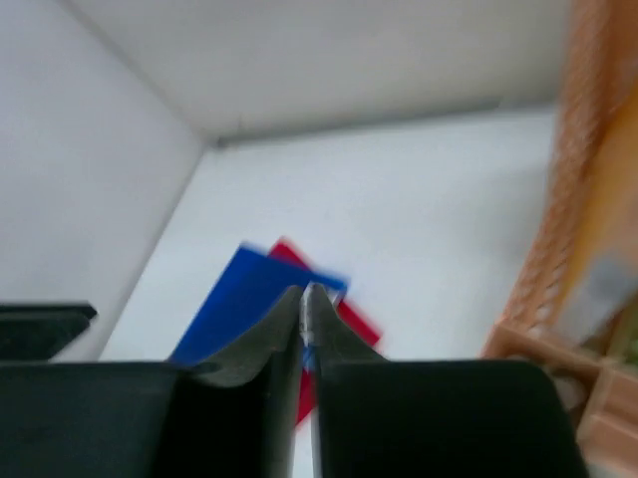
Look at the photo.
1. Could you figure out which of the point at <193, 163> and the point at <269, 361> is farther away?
the point at <193, 163>
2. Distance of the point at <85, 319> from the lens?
27.0 centimetres
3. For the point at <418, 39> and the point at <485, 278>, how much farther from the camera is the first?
7.2 centimetres
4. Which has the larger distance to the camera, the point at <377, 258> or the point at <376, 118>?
the point at <376, 118>
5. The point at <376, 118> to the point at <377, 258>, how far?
27.1 centimetres
